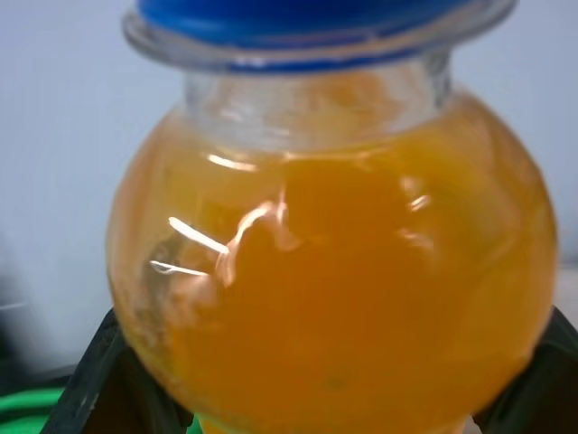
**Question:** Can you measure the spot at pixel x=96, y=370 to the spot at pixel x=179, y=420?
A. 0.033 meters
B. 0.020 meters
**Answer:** B. 0.020 meters

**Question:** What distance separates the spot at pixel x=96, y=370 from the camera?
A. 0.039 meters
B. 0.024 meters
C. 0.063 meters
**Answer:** C. 0.063 meters

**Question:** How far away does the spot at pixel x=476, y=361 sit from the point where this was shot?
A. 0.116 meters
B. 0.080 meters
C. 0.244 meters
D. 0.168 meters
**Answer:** B. 0.080 meters

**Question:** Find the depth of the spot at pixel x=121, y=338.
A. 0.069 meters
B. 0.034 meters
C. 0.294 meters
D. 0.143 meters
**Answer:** A. 0.069 meters

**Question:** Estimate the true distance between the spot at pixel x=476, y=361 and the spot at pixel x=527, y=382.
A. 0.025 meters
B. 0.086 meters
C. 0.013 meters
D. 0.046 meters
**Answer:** C. 0.013 meters

